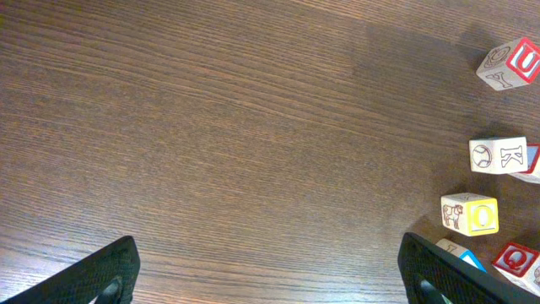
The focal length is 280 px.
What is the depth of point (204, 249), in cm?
24.7
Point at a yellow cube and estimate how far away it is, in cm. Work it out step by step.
Pixel: (470, 214)
Edges: (469, 192), (469, 236)
Span in the image = 236 - 192 = 44 px
Real span ≈ 4.0 cm
Depth = focal length * real span / span in the image = 280 * 4.0 / 44 = 25.5 cm
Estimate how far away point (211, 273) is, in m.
0.248
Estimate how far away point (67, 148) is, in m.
0.235
